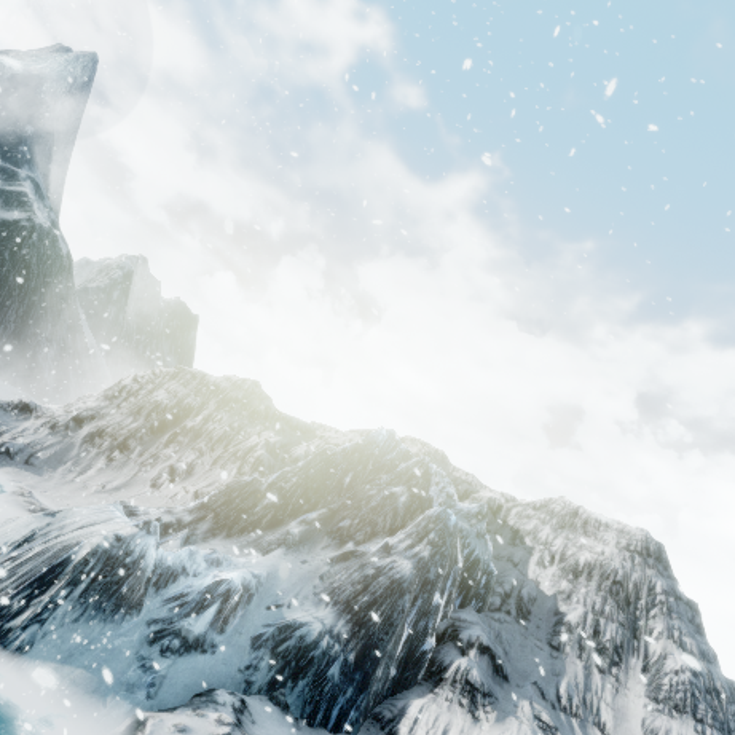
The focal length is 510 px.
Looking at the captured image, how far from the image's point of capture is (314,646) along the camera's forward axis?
783 cm

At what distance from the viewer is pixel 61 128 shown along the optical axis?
174 ft

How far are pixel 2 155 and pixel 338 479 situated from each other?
4618cm

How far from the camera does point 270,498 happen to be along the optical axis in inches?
444

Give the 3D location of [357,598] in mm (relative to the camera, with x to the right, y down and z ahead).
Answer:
(-182, 4097, 8997)

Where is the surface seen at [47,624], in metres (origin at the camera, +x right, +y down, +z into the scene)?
(-3.68, 2.95, 5.72)

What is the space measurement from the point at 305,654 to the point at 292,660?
10.0 inches

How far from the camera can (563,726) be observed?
875cm

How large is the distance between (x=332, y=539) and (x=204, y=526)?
2647mm

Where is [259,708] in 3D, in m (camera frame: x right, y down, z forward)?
(-1.43, 4.49, 6.64)

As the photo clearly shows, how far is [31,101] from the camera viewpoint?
47.7 m

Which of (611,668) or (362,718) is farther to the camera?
(611,668)

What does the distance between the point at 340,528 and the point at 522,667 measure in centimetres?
431

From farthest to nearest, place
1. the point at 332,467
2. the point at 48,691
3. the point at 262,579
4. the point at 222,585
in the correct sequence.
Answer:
the point at 332,467, the point at 262,579, the point at 222,585, the point at 48,691

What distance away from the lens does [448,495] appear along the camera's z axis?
535 inches

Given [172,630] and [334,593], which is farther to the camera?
[334,593]

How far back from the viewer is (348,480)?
41.0 feet

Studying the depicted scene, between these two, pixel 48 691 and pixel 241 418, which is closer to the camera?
pixel 48 691

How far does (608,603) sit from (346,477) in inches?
247

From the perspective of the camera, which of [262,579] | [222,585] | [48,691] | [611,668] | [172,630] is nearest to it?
[48,691]

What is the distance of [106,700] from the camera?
17.8 feet

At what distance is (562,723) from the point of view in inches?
346

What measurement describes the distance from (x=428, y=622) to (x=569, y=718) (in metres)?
2.86
